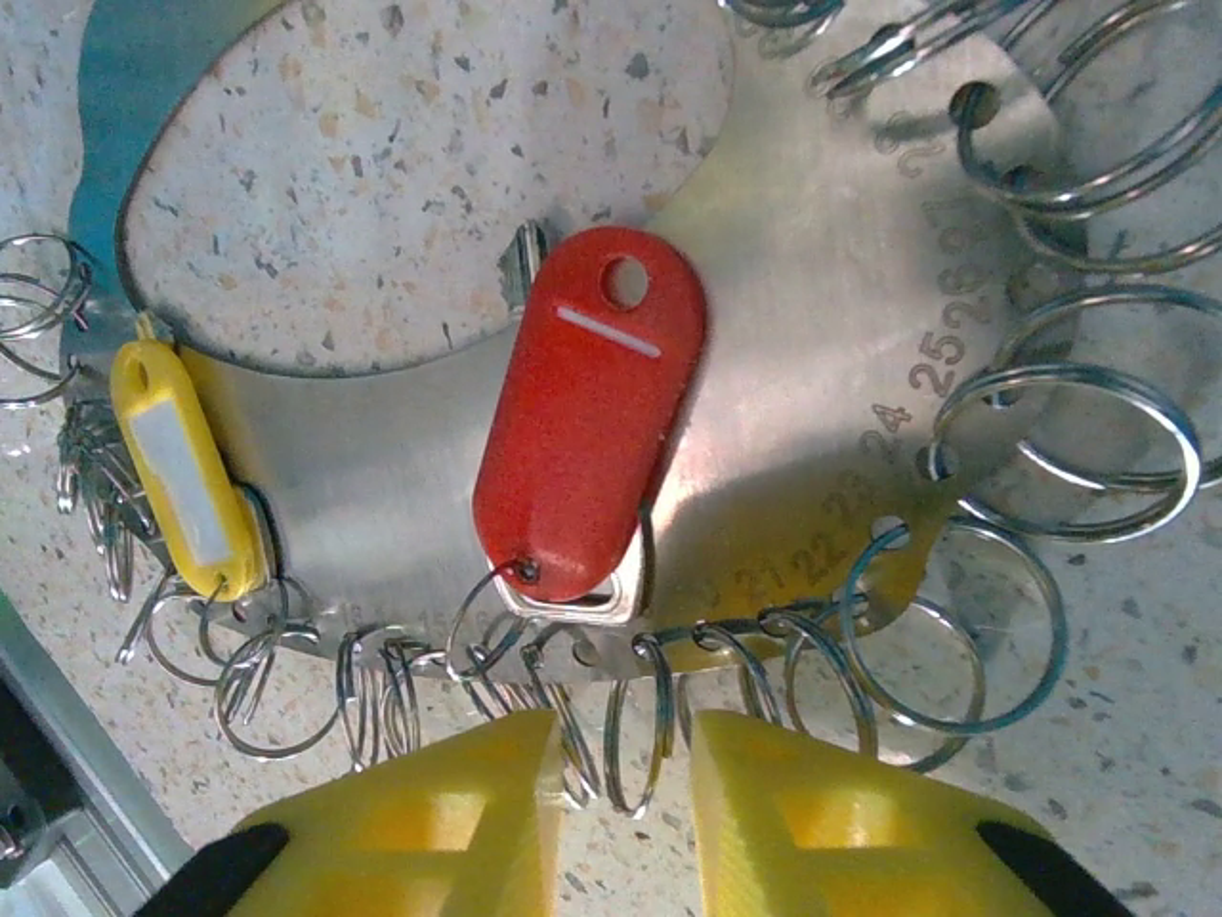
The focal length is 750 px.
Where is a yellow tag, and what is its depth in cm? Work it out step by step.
Location: (182, 469)
Endpoints: (129, 343), (238, 597)
Size in pixels = sqrt((238 - 129)^2 + (597 - 343)^2) = 276 px
True size: about 4.9 cm
Distance from the camera = focal length * true size / size in pixels = 750 * 4.9 / 276 = 13.3 cm
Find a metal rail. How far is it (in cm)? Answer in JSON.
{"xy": [81, 759], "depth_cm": 20.6}
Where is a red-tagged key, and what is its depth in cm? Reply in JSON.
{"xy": [589, 426], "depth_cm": 9.2}
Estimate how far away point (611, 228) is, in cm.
8.6
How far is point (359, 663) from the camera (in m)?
0.137
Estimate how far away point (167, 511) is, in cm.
13.6
